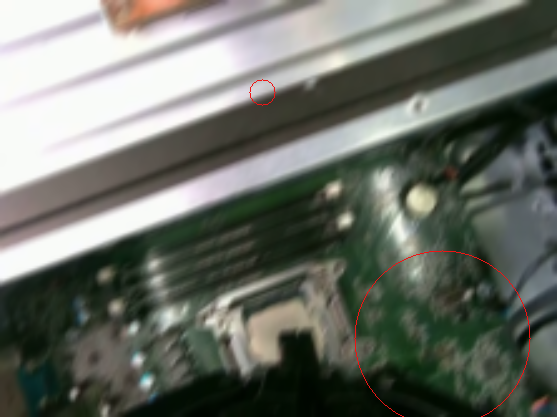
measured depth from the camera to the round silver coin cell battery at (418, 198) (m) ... 0.223
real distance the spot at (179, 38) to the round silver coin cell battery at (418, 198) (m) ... 0.201
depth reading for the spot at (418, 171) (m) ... 0.229
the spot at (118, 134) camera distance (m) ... 0.248
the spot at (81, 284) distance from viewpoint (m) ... 0.222
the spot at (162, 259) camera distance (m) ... 0.222
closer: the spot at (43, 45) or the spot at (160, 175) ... spot at (160, 175)
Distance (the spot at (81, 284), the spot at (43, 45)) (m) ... 0.173
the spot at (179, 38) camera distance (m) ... 0.248
